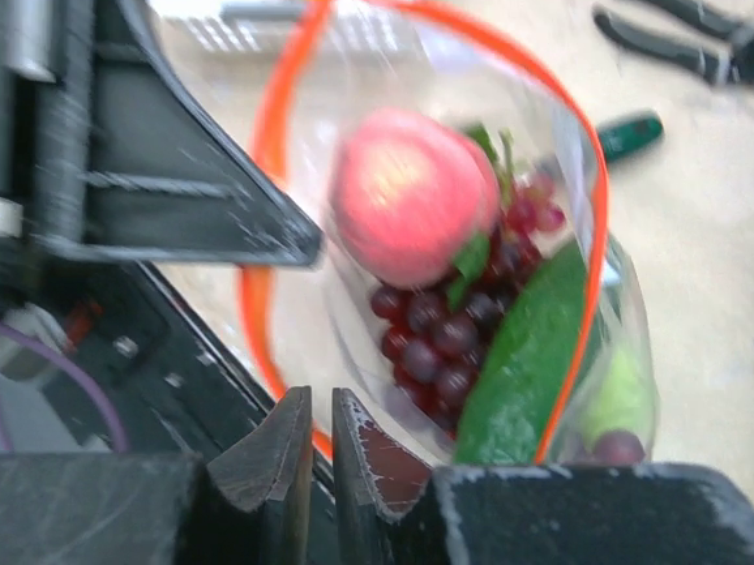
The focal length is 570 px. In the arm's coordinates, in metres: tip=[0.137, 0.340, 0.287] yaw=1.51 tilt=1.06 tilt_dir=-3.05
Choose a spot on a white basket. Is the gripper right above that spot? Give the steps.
White basket: at (234, 13)
Where the gripper would land: (417, 423)
Offset right in the picture ≈ -0.109 m
Offset up in the picture ≈ 0.291 m
Picture right, in the arm's axes = (cos(yaw), sin(yaw)) = (cos(1.51), sin(1.51)) = (0.061, 0.998)
Picture up, in the arm's axes = (-sin(yaw), cos(yaw)) = (-0.998, 0.061)
Move = offset right × picture right + offset up × picture up = -0.109 × (0.061, 0.998) + 0.291 × (-0.998, 0.061) = (-0.297, -0.091) m
New position = tip + move = (0.137, 0.340) + (-0.297, -0.091) = (-0.160, 0.249) m
Length of the move = √((-0.297)² + (-0.091)²) = 0.311 m
Lined up (within 0.02 m)? 0.311 ≥ 0.02, so no
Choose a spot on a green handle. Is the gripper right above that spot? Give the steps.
Green handle: at (629, 133)
Where the gripper would land: (417, 423)
Offset right in the picture ≈ 0.160 m
Offset up in the picture ≈ 0.190 m
Picture right, in the arm's axes = (cos(yaw), sin(yaw)) = (cos(1.51), sin(1.51)) = (0.061, 0.998)
Picture up, in the arm's axes = (-sin(yaw), cos(yaw)) = (-0.998, 0.061)
Move = offset right × picture right + offset up × picture up = 0.160 × (0.061, 0.998) + 0.190 × (-0.998, 0.061) = (-0.180, 0.171) m
New position = tip + move = (0.137, 0.340) + (-0.180, 0.171) = (-0.043, 0.511) m
Length of the move = √((-0.180)² + 0.171²) = 0.248 m
Lined up (within 0.02 m)? 0.248 ≥ 0.02, so no
